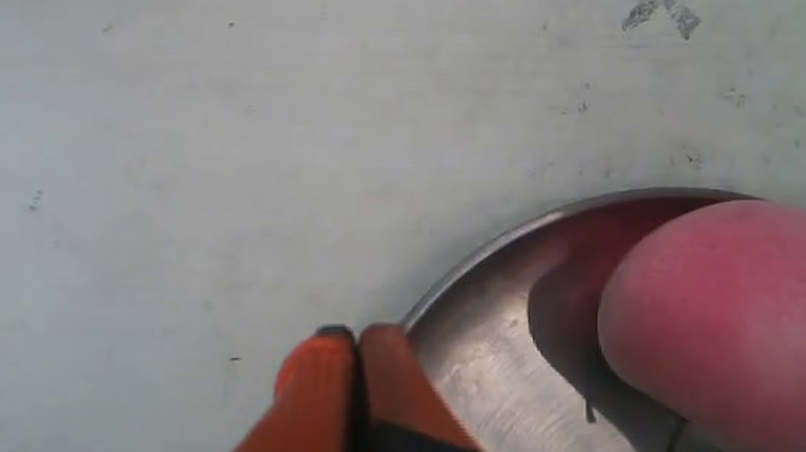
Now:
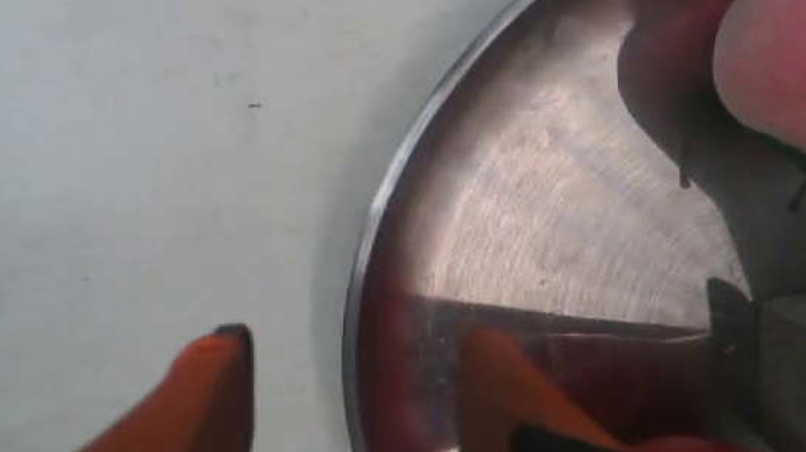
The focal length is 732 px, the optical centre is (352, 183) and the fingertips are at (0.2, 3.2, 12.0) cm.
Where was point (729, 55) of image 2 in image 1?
[608, 311]
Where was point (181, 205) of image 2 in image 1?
[167, 443]
